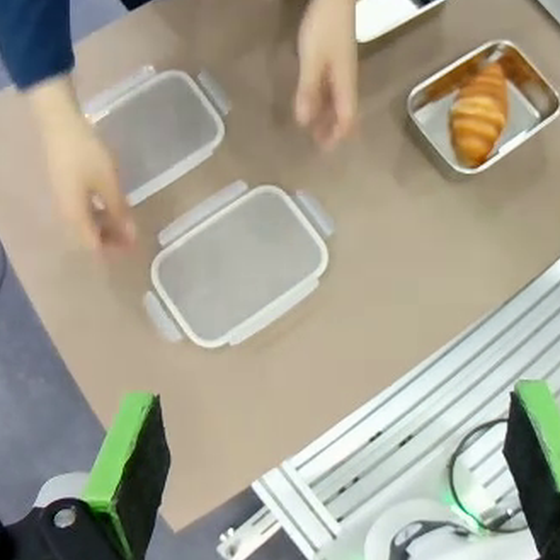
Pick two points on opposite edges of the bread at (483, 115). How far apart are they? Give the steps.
Real size ≈ 7.2 cm
Edge pixels: (450, 115), (508, 115)
Apparent size = 508 − 450 = 58 px
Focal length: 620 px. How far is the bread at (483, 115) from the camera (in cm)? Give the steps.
Depth = focal length × real size / apparent size = 620 × 7.2 / 58 = 77.0 cm
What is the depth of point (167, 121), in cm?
73.8
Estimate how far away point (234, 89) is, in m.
0.76
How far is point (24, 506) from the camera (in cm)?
137.2
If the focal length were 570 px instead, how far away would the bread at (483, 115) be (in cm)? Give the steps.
Depth = focal length × real size / apparent size = 570 × 7.2 / 58 = 70.8 cm
